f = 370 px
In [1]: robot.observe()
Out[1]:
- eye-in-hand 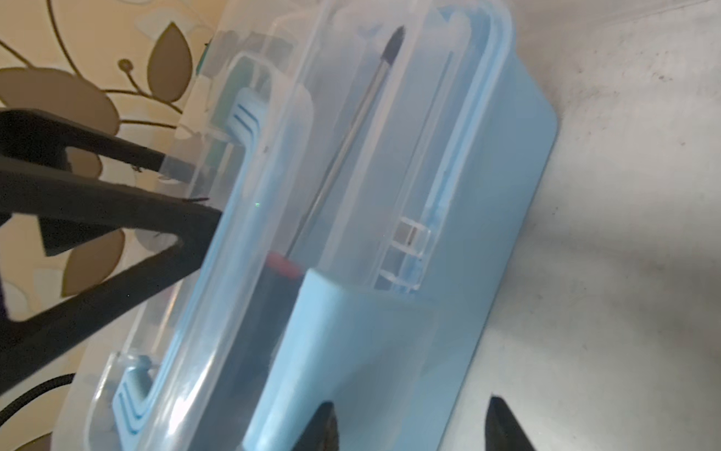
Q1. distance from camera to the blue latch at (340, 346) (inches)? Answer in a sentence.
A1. Measured from the camera, the blue latch at (340, 346) is 3.7 inches away.

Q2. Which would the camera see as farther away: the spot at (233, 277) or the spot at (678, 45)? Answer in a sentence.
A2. Of the spot at (233, 277) and the spot at (678, 45), the more distant from the viewpoint is the spot at (678, 45).

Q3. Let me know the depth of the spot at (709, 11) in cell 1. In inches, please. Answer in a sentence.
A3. As far as I can tell, the spot at (709, 11) in cell 1 is 5.3 inches from the camera.

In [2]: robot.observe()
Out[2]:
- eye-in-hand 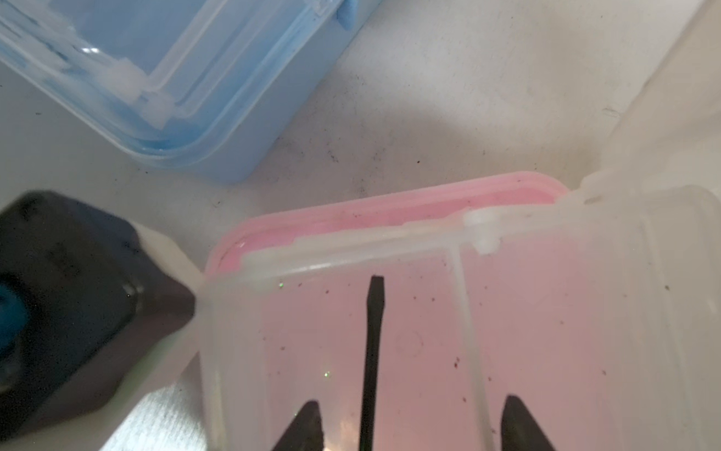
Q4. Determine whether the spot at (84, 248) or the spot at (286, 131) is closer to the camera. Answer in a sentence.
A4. In the comparison between the spot at (84, 248) and the spot at (286, 131), the closer to the camera is the spot at (84, 248).

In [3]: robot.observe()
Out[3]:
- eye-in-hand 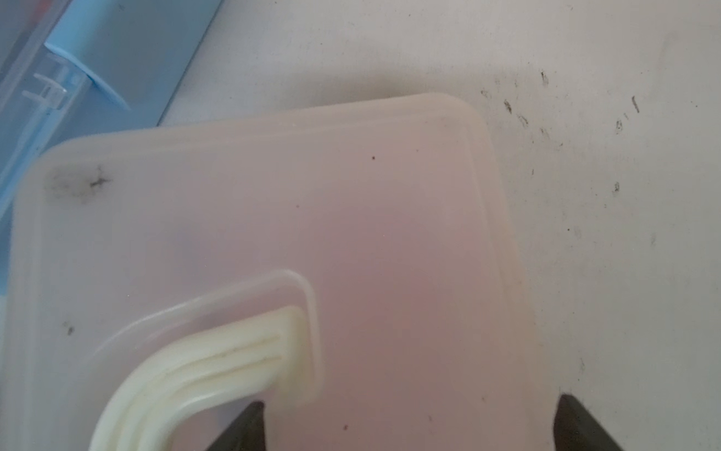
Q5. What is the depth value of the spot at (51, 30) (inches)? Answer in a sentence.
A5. In camera coordinates, the spot at (51, 30) has a depth of 7.0 inches.

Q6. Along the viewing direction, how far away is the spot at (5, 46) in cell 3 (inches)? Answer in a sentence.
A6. The estimated depth of the spot at (5, 46) in cell 3 from the camera is 6.6 inches.

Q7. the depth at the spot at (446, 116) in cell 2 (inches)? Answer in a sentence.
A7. The photo places the spot at (446, 116) in cell 2 at a depth of 9.3 inches.

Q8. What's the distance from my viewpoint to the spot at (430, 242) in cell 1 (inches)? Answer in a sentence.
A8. The camera sees the spot at (430, 242) in cell 1 at a depth of 5.1 inches.

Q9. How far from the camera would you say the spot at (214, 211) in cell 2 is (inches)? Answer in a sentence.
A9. The scene depth at the spot at (214, 211) in cell 2 is 8.8 inches.

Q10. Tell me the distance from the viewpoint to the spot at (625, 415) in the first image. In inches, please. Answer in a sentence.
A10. The z-distance from the camera to the spot at (625, 415) in the first image is 5.0 inches.

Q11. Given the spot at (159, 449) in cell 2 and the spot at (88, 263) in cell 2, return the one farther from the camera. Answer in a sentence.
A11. Of the spot at (159, 449) in cell 2 and the spot at (88, 263) in cell 2, the camera is farther from the spot at (159, 449) in cell 2.

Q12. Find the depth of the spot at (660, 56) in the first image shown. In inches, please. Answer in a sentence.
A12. The estimated depth of the spot at (660, 56) in the first image shown from the camera is 5.7 inches.

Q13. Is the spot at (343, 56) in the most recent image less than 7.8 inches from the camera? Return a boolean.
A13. False

